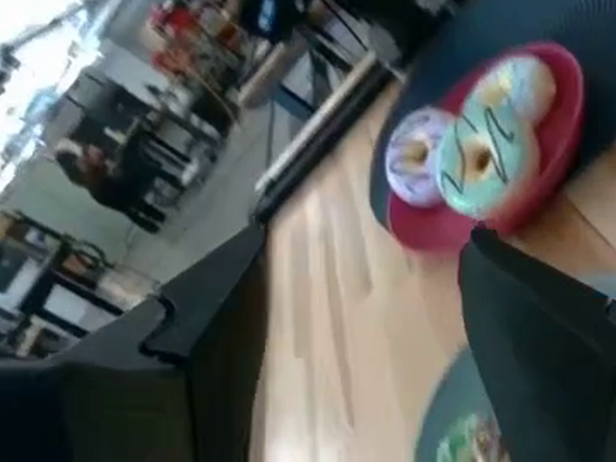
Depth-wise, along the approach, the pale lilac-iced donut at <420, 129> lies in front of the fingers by 373mm.
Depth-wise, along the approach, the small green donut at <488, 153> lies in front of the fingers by 286mm.
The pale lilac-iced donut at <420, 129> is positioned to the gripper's right.
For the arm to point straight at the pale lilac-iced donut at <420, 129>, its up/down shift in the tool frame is 87mm down.
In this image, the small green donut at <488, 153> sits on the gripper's right.
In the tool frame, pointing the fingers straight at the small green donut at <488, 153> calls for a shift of 109mm right and 78mm down.
